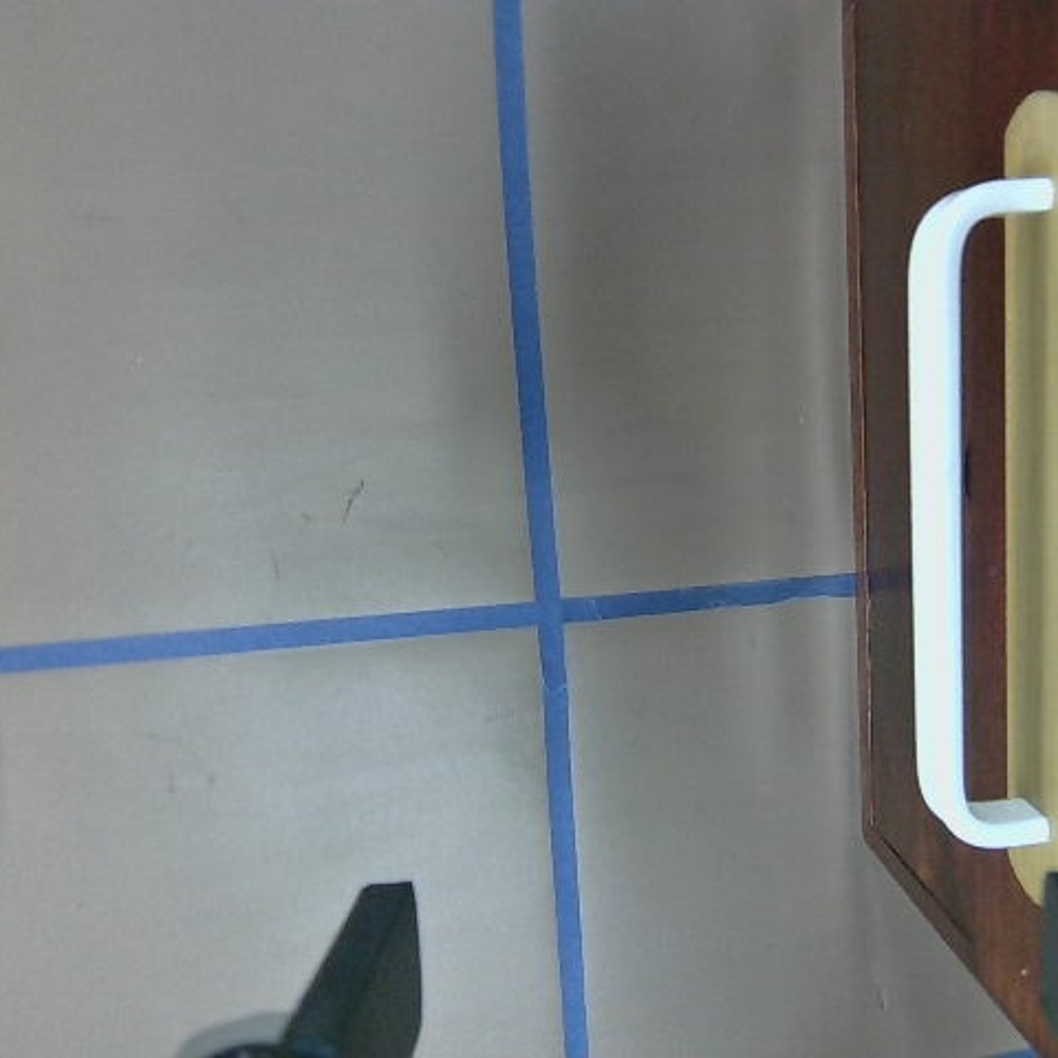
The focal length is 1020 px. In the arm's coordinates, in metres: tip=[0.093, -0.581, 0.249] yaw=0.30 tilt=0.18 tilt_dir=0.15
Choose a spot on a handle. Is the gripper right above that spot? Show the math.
Handle: pixel (951, 519)
Going straight down, the gripper lands at: (568, 594)
Offset right in the picture: about 0.084 m
Offset up in the picture: about 0.045 m
Picture right, in the arm's axes = (cos(yaw), sin(yaw)) = (cos(0.30), sin(0.30)) = (0.955, 0.296)
Picture up, in the arm's axes = (-sin(yaw), cos(yaw)) = (-0.296, 0.955)
Move = offset right * picture right + offset up * picture up = 0.084 * (0.955, 0.296) + 0.045 * (-0.296, 0.955) = (0.067, 0.068) m
Goal = tip + move = (0.093, -0.581) + (0.067, 0.068) = (0.160, -0.513) m
Length of the move = sqrt(0.067^2 + 0.068^2) = 0.095 m
Lined up (within 0.02 m)? 0.095 >= 0.02, so no
